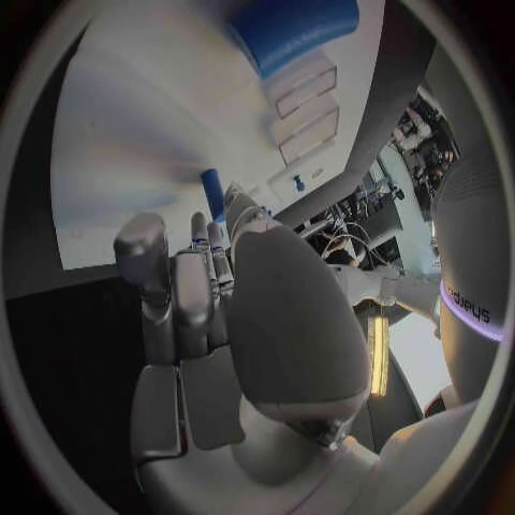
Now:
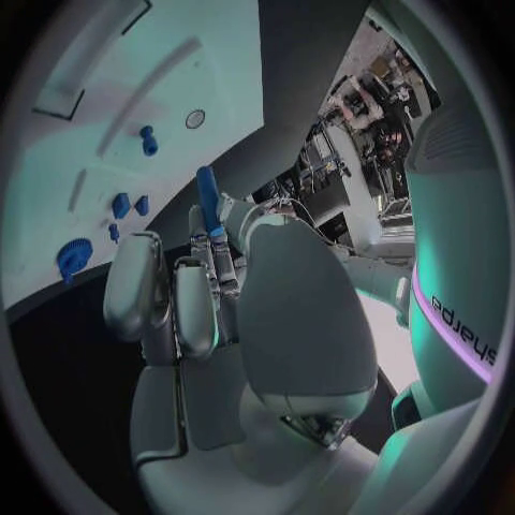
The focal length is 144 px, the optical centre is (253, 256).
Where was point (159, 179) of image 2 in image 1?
[282, 198]
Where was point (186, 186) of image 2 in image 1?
[289, 204]
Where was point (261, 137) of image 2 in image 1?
[339, 175]
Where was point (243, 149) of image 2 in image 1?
[327, 183]
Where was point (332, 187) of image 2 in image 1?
[385, 210]
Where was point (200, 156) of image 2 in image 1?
[307, 187]
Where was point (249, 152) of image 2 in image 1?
[330, 185]
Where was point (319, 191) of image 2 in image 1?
[373, 214]
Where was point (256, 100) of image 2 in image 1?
[345, 157]
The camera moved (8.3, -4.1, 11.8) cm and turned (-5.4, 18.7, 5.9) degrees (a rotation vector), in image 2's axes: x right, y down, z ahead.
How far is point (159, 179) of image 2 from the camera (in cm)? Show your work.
In image 1: (282, 198)
Lens distortion: too large to triangulate
Estimated depth ≈ 16.1 cm
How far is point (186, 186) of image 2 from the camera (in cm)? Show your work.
In image 1: (289, 204)
Lens distortion: too large to triangulate
Estimated depth ≈ 23.2 cm
